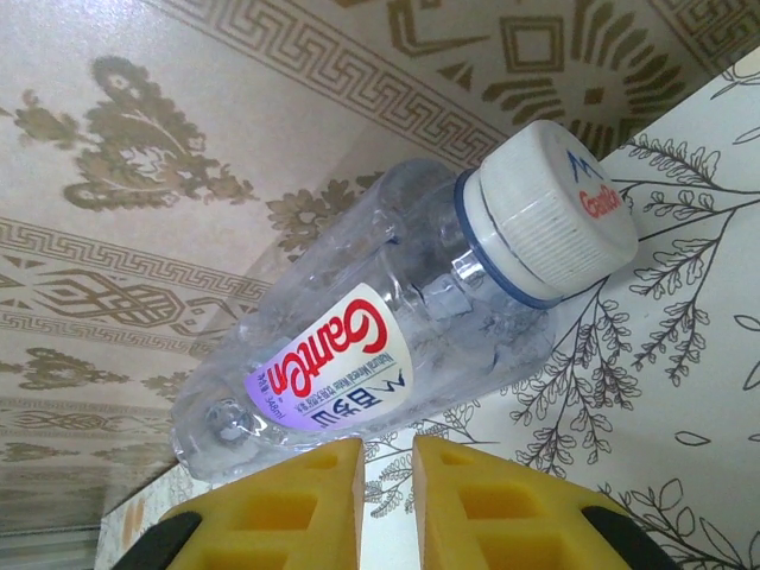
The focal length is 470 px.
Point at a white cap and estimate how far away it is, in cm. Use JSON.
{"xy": [550, 220], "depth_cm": 7.8}
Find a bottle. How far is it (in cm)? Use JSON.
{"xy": [412, 311], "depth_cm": 8.8}
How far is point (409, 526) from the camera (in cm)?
14.2
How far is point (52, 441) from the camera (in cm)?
27.9
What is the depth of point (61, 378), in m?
0.206
